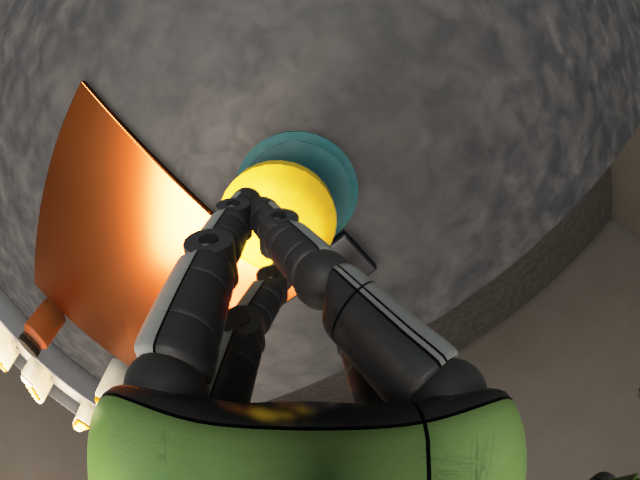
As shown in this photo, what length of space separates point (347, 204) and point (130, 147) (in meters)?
0.226

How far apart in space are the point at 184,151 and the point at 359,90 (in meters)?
0.170

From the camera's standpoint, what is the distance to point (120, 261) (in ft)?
0.857

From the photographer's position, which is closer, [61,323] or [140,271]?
[140,271]

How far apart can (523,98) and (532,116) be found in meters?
0.025

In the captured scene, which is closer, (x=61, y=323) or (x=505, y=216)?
(x=505, y=216)

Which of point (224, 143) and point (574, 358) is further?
point (574, 358)

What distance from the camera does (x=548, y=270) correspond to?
1.359 m

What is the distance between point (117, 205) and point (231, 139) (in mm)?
158

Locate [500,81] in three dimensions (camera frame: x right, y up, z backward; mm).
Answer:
(184, 162, -180)

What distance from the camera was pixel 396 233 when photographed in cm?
26.4

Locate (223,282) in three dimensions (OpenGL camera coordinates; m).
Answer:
(-0.027, -0.012, -0.068)

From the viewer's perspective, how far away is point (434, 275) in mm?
295

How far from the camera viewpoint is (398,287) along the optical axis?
11.88 inches

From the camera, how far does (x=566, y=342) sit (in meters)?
1.068

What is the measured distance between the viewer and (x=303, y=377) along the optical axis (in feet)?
1.310

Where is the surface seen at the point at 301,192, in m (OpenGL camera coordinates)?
(-0.014, 0.035, -0.185)

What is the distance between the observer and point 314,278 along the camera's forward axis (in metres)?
0.071

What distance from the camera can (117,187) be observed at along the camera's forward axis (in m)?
0.214

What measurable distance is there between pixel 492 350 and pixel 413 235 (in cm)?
191.4

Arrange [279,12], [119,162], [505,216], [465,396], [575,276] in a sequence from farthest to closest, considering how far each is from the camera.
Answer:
[575,276] → [505,216] → [119,162] → [279,12] → [465,396]

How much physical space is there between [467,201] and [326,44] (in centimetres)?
21.2

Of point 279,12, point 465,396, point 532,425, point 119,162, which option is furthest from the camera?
point 532,425
